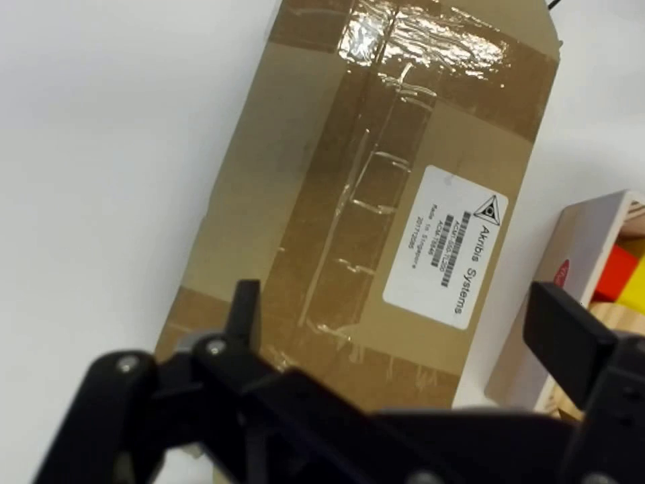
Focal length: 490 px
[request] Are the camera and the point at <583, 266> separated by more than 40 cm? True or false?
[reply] False
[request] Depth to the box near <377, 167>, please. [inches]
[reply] 10.5 in
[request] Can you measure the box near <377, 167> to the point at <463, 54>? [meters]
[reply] 0.081 m
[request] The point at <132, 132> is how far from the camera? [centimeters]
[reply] 31.4 cm
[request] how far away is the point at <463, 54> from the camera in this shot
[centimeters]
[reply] 27.7 cm
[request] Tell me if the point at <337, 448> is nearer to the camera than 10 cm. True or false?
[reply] True
